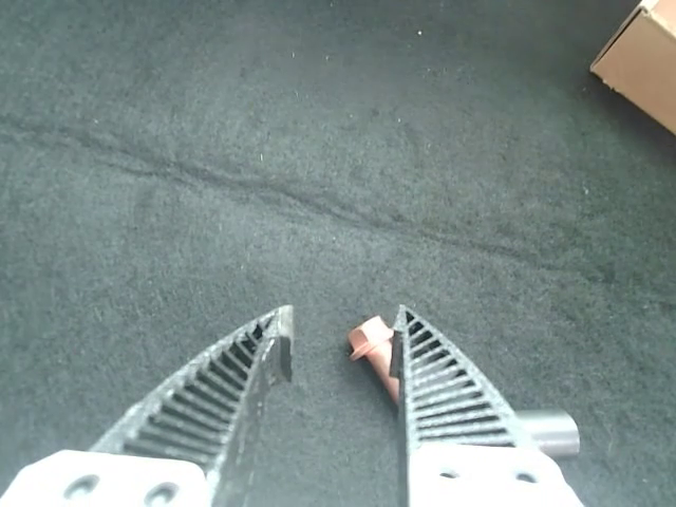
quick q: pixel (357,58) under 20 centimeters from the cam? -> no
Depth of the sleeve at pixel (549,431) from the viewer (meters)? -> I'd estimate 0.17 meters.
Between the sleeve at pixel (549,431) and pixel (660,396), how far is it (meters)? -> Around 0.06 meters.
